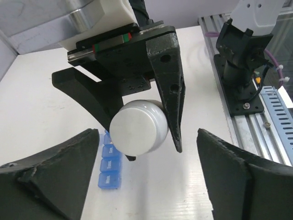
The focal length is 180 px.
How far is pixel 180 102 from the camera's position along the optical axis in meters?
0.163

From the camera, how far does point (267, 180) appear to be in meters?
0.060

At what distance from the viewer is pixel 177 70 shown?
5.18 inches

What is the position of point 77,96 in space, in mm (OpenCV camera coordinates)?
(-58, -13, 150)

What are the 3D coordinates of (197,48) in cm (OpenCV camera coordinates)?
(14.8, -18.5, 52.5)

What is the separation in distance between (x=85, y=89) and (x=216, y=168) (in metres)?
0.112

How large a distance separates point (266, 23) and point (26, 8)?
0.338 metres

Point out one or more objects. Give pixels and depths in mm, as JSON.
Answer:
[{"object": "cap", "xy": [137, 130], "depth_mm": 141}, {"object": "containers", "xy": [109, 165], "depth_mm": 350}, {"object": "metal rail", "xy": [256, 114], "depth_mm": 380}]

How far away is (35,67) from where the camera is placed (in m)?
0.627

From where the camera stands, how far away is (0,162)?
1.407ft

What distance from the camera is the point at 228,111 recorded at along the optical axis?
39.7cm

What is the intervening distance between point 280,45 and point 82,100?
0.667 m

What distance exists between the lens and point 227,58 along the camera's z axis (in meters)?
0.354

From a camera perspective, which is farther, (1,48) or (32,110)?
(1,48)

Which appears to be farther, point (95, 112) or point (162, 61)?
point (95, 112)

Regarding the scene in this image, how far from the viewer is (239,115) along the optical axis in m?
0.388

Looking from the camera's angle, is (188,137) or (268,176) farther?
(188,137)

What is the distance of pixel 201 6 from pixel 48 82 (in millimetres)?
557
